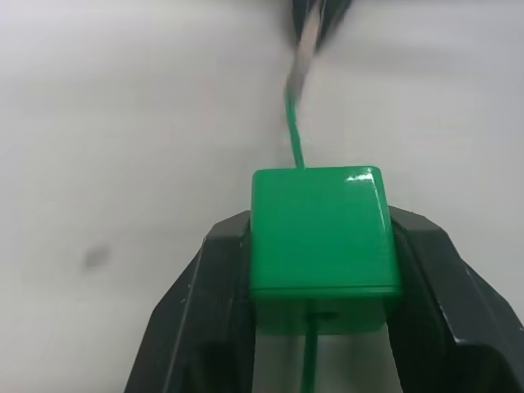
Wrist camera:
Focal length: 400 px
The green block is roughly 0.027 meters across.
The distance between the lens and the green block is 0.074 meters.
